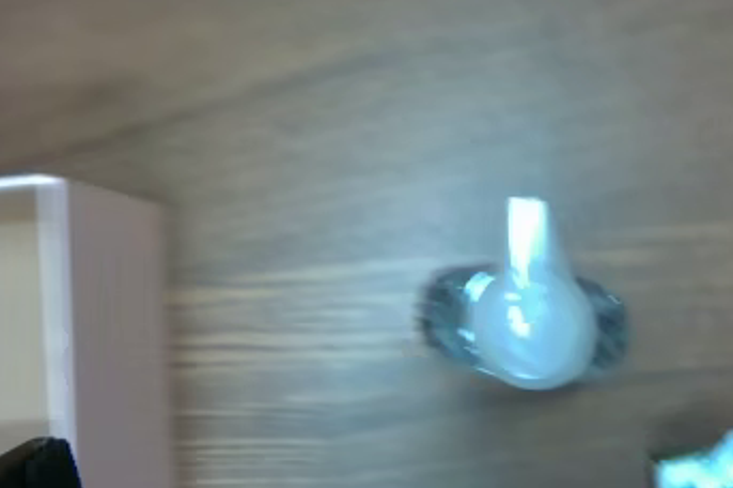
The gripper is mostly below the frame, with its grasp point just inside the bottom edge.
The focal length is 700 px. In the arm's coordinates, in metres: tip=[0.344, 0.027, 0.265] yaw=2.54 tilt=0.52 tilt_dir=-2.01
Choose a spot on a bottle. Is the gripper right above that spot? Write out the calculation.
Bottle: at (522, 322)
Going straight down, the gripper lands at: (439, 353)
Error right in the image ~ 0.027 m
Error up in the image ~ 0.016 m
Image right, in the arm's axes = (cos(yaw), sin(yaw)) = (cos(2.54), sin(2.54)) = (-0.824, 0.566)
Image up, in the arm's axes = (-sin(yaw), cos(yaw)) = (-0.566, -0.824)
Move = error right * image right + error up * image up = 0.027 * (-0.824, 0.566) + 0.016 * (-0.566, -0.824) = (-0.031, 0.002) m
New position = tip + move = (0.344, 0.027) + (-0.031, 0.002) = (0.313, 0.029) m
Distance to move = sqrt((-0.031)**2 + 0.002**2) = 0.031 m
Lined up (within 0.02 m)? 0.031 >= 0.02, so no
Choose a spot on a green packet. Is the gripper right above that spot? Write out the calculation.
Green packet: at (697, 476)
Going straight down, the gripper lands at: (439, 353)
Error right in the image ~ 0.120 m
Error up in the image ~ -0.062 m
Image right, in the arm's axes = (cos(yaw), sin(yaw)) = (cos(2.54), sin(2.54)) = (-0.824, 0.566)
Image up, in the arm's axes = (-sin(yaw), cos(yaw)) = (-0.566, -0.824)
Move = error right * image right + error up * image up = 0.120 * (-0.824, 0.566) + (-0.062) * (-0.566, -0.824) = (-0.064, 0.119) m
New position = tip + move = (0.344, 0.027) + (-0.064, 0.119) = (0.280, 0.146) m
Distance to move = sqrt((-0.064)**2 + 0.119**2) = 0.135 m
Lined up (within 0.02 m)? 0.135 >= 0.02, so no
